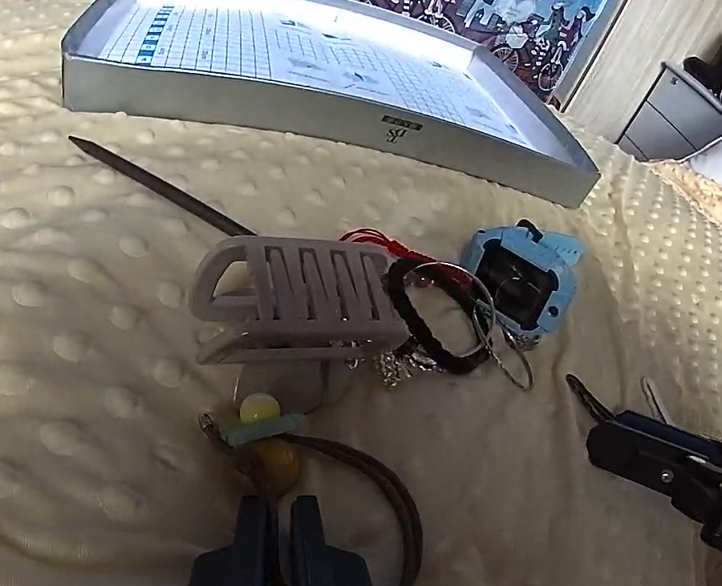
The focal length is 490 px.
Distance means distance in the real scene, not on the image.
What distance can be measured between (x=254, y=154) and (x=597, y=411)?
0.653 feet

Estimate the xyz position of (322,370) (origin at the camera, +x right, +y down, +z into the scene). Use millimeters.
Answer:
(-12, 24, 153)

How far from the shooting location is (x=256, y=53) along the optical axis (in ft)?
1.075

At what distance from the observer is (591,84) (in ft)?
3.783

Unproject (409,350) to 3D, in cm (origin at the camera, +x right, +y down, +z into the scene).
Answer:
(1.8, 2.1, 18.4)

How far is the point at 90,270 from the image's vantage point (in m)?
0.141

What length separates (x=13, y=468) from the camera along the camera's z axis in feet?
0.284

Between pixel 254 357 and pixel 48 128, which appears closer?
pixel 254 357

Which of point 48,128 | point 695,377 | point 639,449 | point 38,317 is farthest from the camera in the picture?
point 695,377

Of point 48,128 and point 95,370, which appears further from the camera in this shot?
point 48,128

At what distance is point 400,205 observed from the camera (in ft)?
0.828

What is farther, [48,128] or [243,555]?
[48,128]

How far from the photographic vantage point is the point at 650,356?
0.265 m

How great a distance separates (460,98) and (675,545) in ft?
1.204

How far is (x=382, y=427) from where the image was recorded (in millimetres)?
154

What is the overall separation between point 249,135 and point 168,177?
6.3cm

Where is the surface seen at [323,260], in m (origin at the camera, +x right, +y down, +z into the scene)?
(-0.010, -0.009, 0.142)

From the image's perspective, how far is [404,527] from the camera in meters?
0.125

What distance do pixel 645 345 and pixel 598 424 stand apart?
0.404 feet

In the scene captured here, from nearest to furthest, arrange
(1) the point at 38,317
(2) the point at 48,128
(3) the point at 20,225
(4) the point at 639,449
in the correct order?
1. (1) the point at 38,317
2. (3) the point at 20,225
3. (4) the point at 639,449
4. (2) the point at 48,128

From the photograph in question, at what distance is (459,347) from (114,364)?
0.133 meters

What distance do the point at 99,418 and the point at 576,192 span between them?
13.16 inches

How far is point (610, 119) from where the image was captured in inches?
48.07
